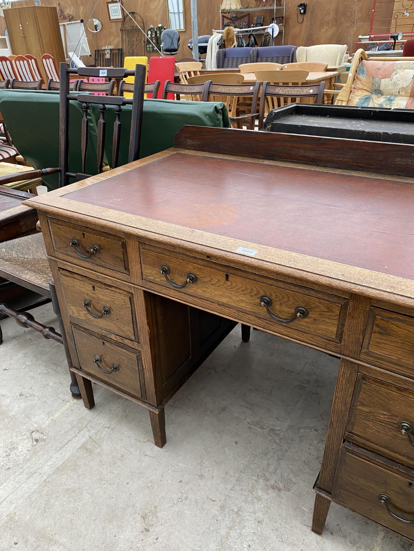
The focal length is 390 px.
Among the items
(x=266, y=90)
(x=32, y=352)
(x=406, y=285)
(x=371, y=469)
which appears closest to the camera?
(x=406, y=285)

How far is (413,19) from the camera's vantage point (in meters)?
7.00

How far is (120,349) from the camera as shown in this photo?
1205mm

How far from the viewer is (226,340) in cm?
186

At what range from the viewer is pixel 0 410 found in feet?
4.89

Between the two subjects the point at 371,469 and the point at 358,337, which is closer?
the point at 358,337

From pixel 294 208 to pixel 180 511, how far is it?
93cm

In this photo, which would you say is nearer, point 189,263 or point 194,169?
point 189,263

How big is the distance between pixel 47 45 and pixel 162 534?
976cm

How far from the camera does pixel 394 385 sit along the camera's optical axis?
0.75 m

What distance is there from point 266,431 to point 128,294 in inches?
29.2

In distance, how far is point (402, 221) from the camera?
84cm

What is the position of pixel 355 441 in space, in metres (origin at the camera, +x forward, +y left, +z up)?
(0.87, -0.34, -0.38)

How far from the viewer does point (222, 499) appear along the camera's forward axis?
1.17m

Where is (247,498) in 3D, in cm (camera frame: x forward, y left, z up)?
(117, -12, -68)

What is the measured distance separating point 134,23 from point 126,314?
36.9ft

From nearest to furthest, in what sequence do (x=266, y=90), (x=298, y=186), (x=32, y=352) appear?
(x=298, y=186) → (x=32, y=352) → (x=266, y=90)

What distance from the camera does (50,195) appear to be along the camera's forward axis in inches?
42.9

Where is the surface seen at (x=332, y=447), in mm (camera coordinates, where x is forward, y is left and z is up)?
(917, -298, -409)

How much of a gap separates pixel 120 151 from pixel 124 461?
130cm

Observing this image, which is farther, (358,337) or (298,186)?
(298,186)

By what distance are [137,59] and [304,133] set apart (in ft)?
18.8

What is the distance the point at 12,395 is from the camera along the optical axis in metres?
1.56
